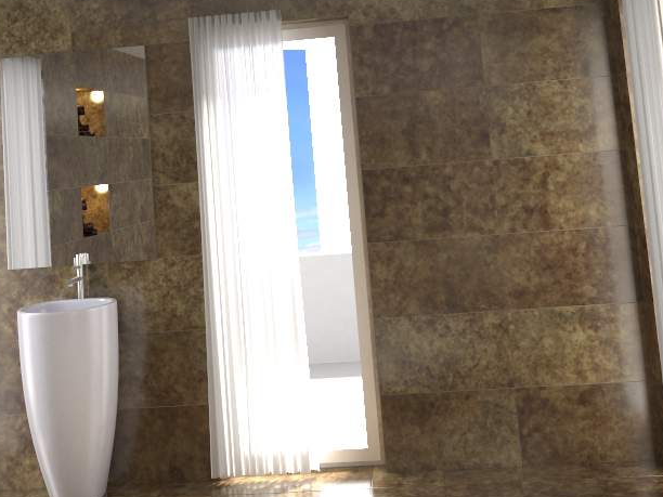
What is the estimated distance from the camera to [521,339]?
183 inches

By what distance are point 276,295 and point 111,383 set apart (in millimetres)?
865

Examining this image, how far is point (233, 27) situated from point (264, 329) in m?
1.49

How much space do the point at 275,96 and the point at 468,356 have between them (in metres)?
1.55

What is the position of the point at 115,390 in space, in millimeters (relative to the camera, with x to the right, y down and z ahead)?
(-1015, 645, 4619)

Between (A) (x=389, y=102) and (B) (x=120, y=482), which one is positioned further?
(B) (x=120, y=482)

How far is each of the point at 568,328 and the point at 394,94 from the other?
1370mm

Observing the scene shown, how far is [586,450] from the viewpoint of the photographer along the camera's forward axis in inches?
184

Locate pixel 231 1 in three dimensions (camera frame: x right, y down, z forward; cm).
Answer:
(-51, -123, 460)

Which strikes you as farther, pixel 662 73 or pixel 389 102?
pixel 389 102

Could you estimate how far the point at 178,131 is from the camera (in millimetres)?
4686

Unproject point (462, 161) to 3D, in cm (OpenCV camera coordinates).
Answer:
(64, -42, 458)

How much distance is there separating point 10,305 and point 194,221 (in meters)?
1.03

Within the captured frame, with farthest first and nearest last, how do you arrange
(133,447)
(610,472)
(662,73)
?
(133,447), (610,472), (662,73)

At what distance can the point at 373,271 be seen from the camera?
15.3ft

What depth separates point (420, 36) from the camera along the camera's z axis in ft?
14.9

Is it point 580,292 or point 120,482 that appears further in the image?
point 120,482

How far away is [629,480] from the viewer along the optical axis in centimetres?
442

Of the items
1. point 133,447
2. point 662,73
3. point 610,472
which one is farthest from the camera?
point 133,447

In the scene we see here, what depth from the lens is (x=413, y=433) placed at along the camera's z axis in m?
4.73

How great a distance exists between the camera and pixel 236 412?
15.6ft

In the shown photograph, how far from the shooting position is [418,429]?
4730 millimetres

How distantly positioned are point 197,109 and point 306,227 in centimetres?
1626
